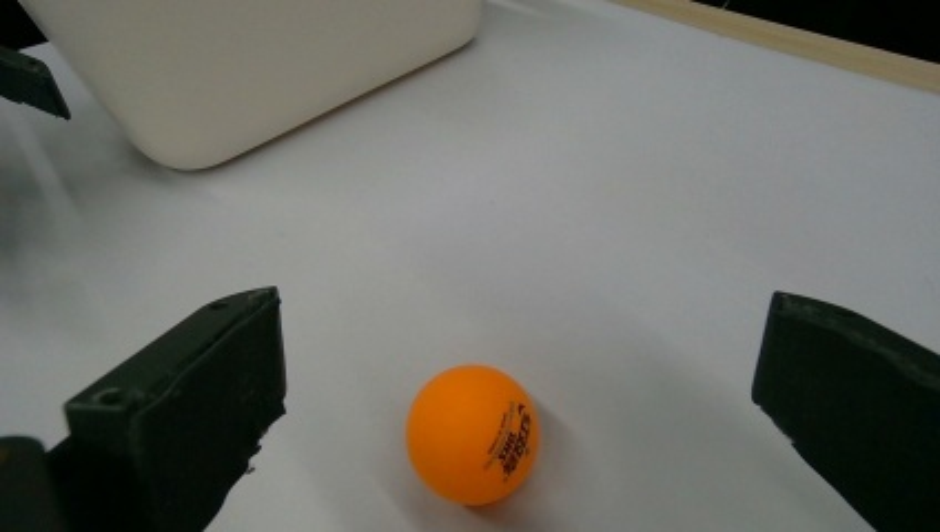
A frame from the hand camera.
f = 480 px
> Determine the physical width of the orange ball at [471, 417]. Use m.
0.037 m
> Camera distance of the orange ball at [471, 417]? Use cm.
13.0 cm
